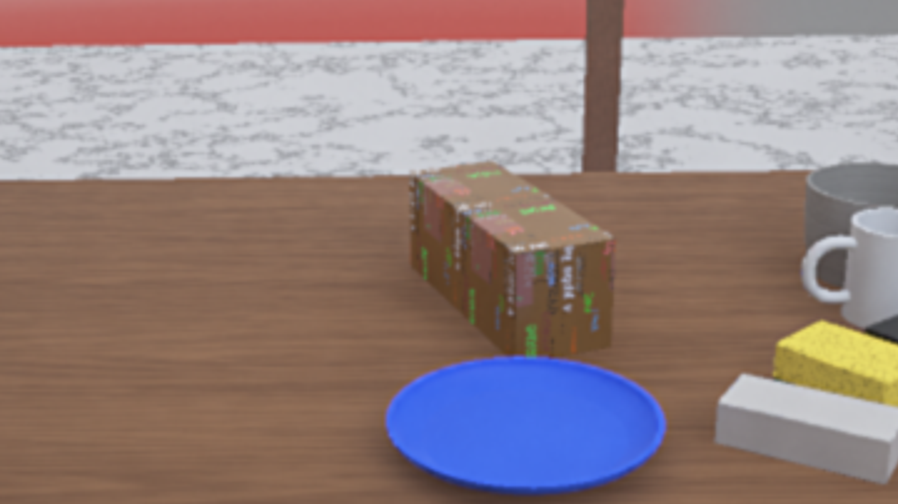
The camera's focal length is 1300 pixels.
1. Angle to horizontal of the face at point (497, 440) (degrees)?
Approx. 0°.
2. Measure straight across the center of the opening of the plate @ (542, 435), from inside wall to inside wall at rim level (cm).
Approx. 18.2 cm.
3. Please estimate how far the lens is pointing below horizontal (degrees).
Approx. 20°.
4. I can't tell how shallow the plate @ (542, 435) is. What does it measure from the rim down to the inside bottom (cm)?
Approx. 1.5 cm.
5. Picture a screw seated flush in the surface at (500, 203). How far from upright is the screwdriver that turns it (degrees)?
Approx. 0°.
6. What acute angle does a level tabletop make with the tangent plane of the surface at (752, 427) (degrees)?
Approx. 90°.
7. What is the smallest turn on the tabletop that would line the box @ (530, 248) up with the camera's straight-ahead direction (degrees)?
Approx. 22°.
